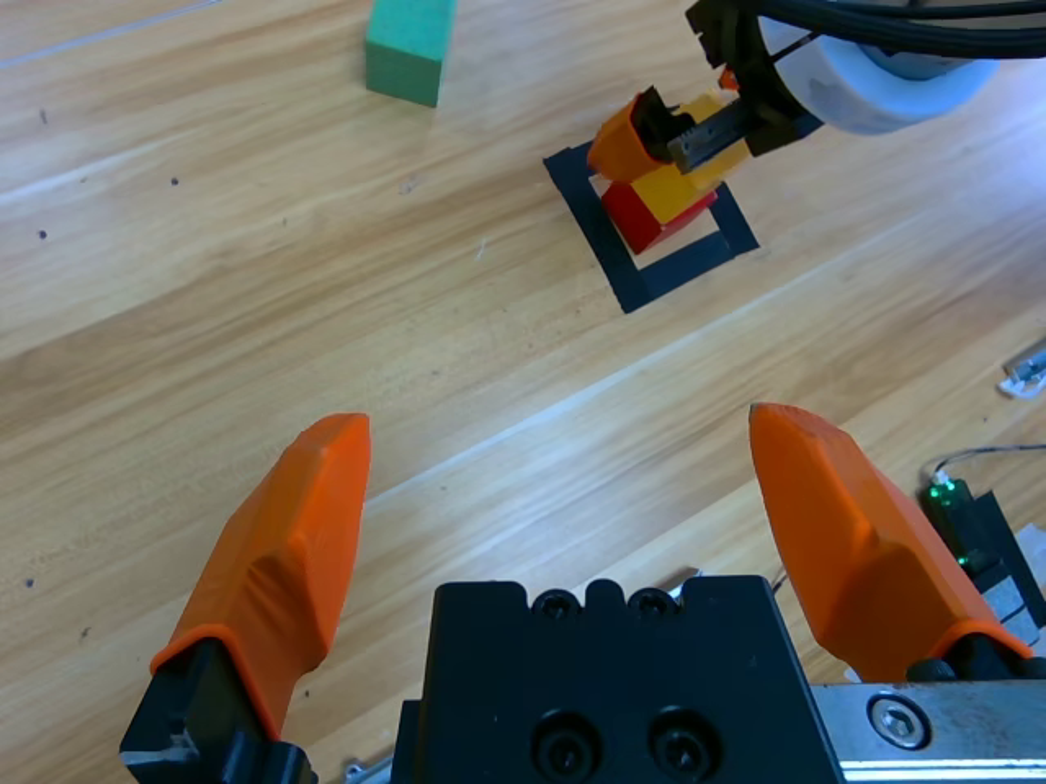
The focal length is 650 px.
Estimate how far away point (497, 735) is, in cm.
6.4
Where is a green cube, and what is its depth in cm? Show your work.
Location: (409, 33)
Edge pixels: (367, 41), (444, 53)
Apparent span = √((444 - 367)² + (53 - 41)²) = 78 px
True span ≈ 3.9 cm
Distance from the camera = focal length × true span / apparent span = 650 × 3.9 / 78 = 32.5 cm
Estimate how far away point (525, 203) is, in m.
0.37
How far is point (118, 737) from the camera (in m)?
0.29
